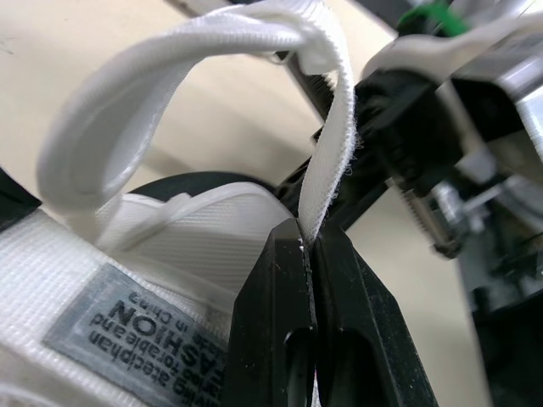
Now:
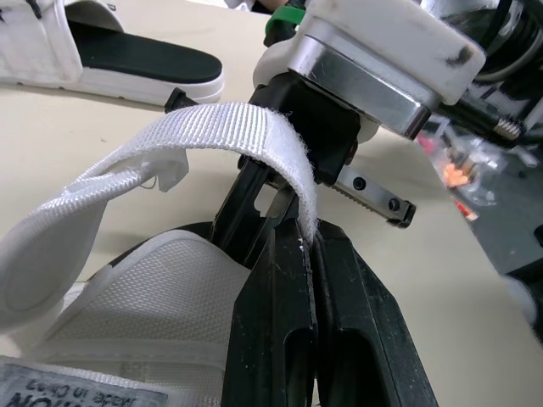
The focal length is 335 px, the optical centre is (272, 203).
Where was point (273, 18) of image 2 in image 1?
[424, 9]
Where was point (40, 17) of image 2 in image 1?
out of view
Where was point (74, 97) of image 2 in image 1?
out of view
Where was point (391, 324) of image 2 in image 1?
on the gripper
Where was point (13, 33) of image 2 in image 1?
out of view
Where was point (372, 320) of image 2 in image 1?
on the gripper
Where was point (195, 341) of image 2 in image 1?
hidden
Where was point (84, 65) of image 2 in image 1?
out of view
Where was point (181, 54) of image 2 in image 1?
out of view
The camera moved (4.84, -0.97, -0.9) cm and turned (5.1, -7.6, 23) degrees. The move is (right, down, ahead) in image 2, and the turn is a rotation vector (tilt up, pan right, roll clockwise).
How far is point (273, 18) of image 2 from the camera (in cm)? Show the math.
In image 1: (424, 9)
Lens distortion: small
Corrected for the turn = (424, 9) rotated by (-5.1, 7.6, -23) degrees = (385, -14)
Shift in x = 385 - 273 = 112 px
Pixels from centre = 385 - 272 = 113 px
Depth = (focal length * move right - pixels from centre * move ahead) / shift = (335 * 4.84 - 113 * (-0.9)) / 112 = (1621.4 - (-101.7)) / 112 = 1723.1 / 112 = 15.4 cm
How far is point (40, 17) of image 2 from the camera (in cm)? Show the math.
In image 1: out of view, so can't triangulate
Depth ≈ 24.2 cm
